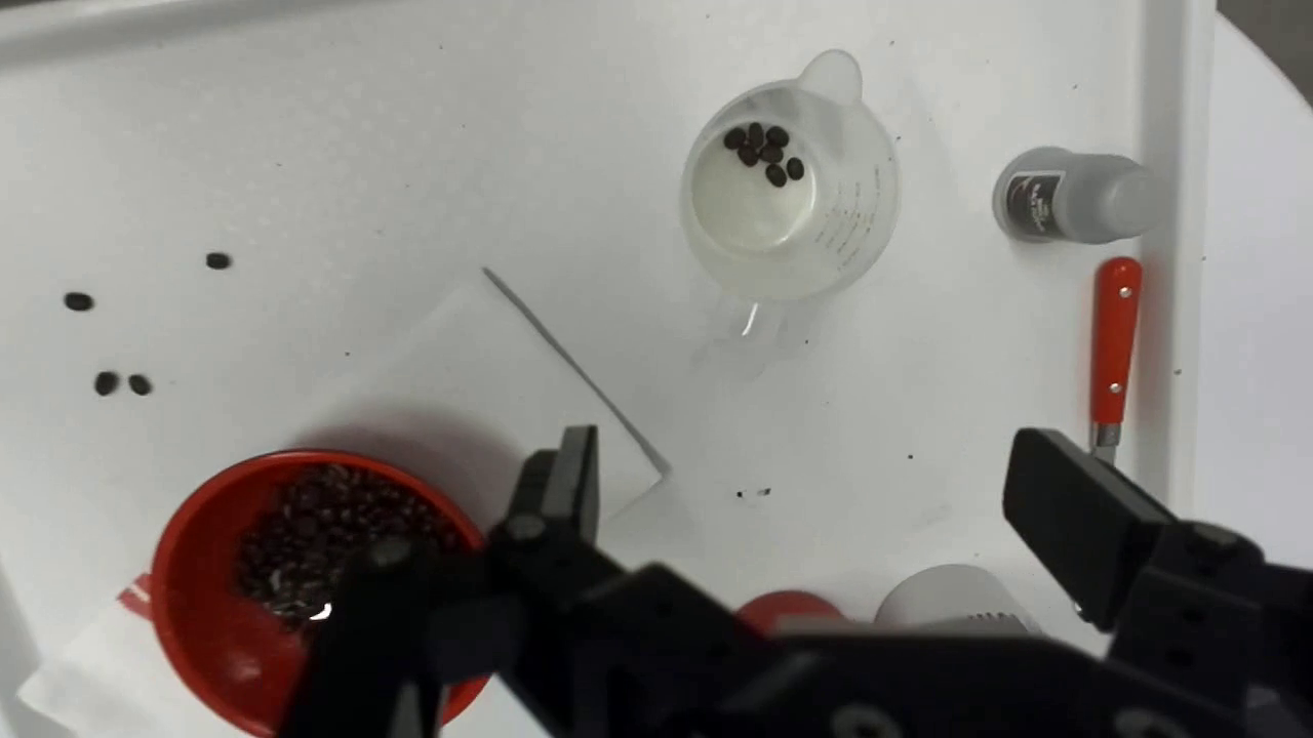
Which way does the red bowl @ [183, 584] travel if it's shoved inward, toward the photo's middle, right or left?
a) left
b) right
b

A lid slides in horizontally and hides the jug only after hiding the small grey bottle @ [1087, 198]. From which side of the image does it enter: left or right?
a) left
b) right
b

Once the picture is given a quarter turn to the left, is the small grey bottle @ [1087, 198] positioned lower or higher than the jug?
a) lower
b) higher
b

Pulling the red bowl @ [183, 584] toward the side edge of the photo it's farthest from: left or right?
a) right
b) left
a

